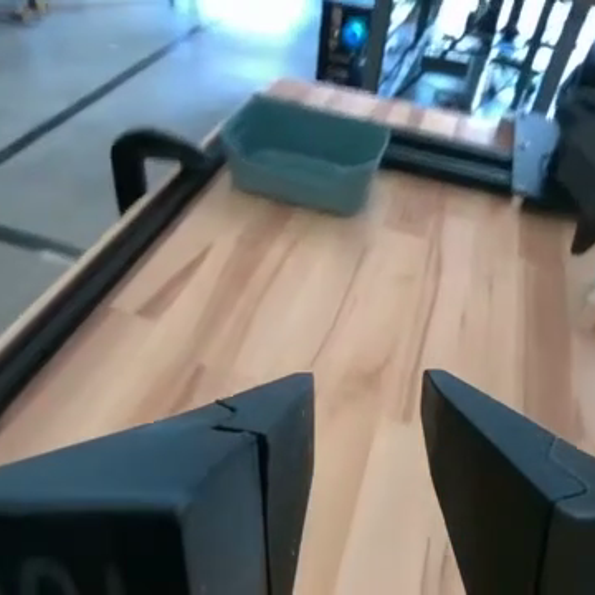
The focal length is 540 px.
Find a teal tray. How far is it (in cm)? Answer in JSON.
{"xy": [303, 151], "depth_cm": 57.4}
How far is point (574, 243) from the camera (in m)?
0.422
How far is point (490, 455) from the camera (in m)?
0.072
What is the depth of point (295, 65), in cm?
307.6
